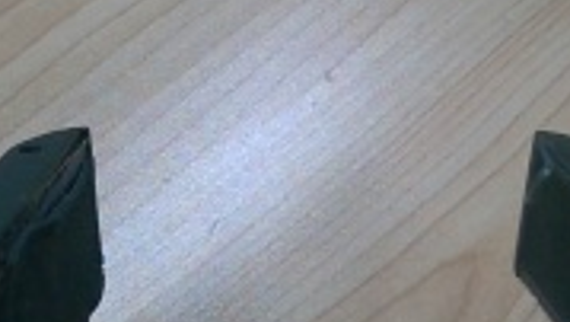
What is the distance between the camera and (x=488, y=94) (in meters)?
0.176

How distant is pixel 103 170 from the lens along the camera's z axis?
0.146 metres

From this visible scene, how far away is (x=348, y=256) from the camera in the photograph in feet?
0.481

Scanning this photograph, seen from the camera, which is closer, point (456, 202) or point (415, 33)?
point (456, 202)

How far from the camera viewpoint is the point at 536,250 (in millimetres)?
99

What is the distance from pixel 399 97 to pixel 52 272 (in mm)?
106

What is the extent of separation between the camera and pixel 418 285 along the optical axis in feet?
0.479

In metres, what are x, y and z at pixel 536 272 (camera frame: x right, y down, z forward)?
(0.036, 0.016, 0.100)

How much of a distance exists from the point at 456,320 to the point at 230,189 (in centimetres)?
5.5

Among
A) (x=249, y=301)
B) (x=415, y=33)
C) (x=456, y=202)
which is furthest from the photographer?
(x=415, y=33)

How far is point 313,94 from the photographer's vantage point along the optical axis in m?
0.166

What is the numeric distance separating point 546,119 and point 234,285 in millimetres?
91

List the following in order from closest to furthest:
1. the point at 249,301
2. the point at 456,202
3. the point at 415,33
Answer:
1. the point at 249,301
2. the point at 456,202
3. the point at 415,33

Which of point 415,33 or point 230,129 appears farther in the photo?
point 415,33

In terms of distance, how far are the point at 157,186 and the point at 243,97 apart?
0.031 m

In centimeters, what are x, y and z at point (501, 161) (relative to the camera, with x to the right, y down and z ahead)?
(5.1, 0.0, 16.6)

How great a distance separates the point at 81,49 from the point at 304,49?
5.3 centimetres

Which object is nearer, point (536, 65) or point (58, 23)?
point (58, 23)

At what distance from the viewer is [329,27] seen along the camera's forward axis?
178 millimetres

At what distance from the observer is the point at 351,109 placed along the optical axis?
0.544 ft

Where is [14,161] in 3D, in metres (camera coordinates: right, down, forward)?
(-0.036, 0.000, 0.091)

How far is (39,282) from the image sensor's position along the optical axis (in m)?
0.081
